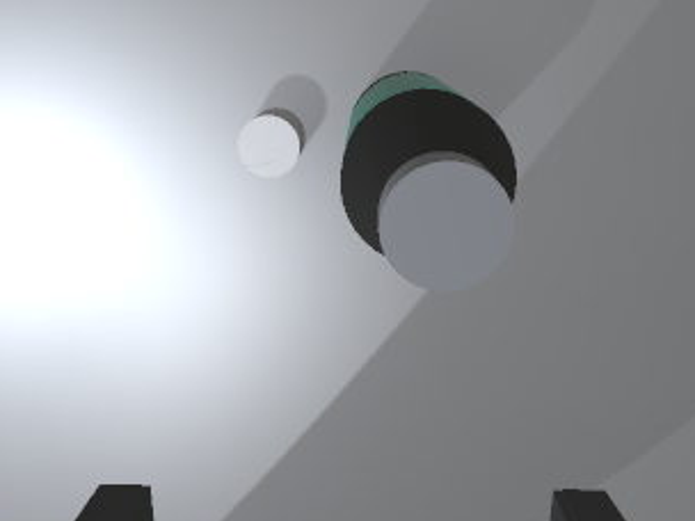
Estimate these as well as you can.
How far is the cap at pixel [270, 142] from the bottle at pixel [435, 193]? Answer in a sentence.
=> Taking depth into account, the cap at pixel [270, 142] and the bottle at pixel [435, 193] are 14.5cm apart.
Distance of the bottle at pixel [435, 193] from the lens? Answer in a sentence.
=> The bottle at pixel [435, 193] lies at roughly 15.5cm from the camera.
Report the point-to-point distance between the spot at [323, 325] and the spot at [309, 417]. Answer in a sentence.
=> The segment joining the spot at [323, 325] and the spot at [309, 417] has a length of 5.1cm.
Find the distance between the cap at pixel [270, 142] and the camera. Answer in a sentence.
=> The cap at pixel [270, 142] lies at roughly 28.7cm from the camera.
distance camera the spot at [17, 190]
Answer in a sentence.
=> Along the camera's viewing axis, the spot at [17, 190] is 32.6cm out.
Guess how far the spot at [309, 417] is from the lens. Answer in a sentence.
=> The spot at [309, 417] sits 35.8cm from the camera.
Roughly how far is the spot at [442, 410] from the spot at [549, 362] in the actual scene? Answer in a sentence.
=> The direct distance between the spot at [442, 410] and the spot at [549, 362] works out to 5.8cm.
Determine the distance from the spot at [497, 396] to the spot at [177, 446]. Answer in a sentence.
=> The direct distance between the spot at [497, 396] and the spot at [177, 446] works out to 16.5cm.
